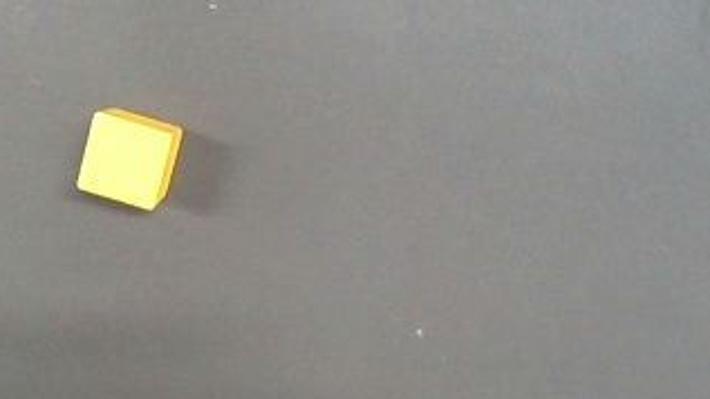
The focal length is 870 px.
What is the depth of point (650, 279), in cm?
58.4
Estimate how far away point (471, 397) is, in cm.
61.0
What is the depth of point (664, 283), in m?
0.58
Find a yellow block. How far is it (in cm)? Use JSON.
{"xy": [131, 155], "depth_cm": 53.4}
